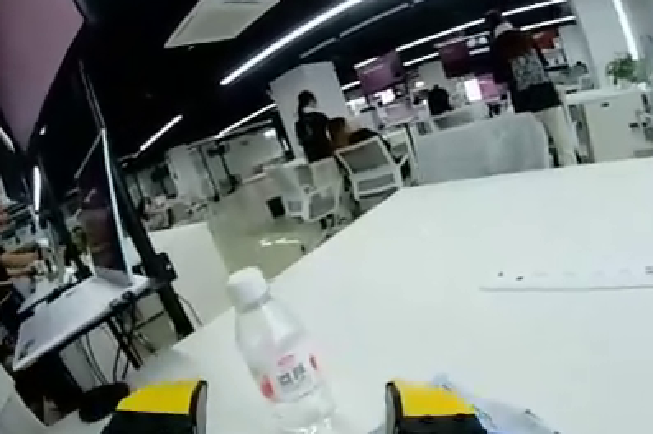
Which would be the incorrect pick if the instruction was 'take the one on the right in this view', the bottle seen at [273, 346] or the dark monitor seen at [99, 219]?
the dark monitor

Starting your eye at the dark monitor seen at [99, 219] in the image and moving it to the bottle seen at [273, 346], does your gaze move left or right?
right

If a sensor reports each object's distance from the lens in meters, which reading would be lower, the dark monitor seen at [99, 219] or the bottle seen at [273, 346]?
the bottle

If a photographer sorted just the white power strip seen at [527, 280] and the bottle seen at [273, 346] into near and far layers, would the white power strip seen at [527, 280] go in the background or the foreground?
the background

